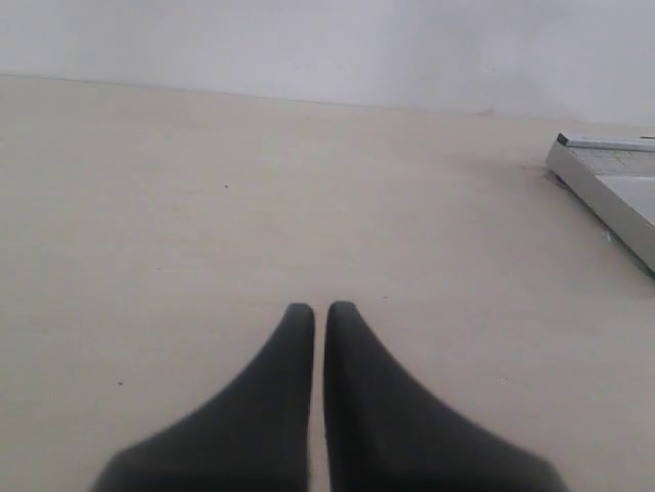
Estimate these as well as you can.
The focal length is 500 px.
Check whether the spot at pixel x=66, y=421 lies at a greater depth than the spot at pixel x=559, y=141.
no
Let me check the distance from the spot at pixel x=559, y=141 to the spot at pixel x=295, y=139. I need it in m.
0.314
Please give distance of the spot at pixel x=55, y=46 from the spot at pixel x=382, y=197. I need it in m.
0.443
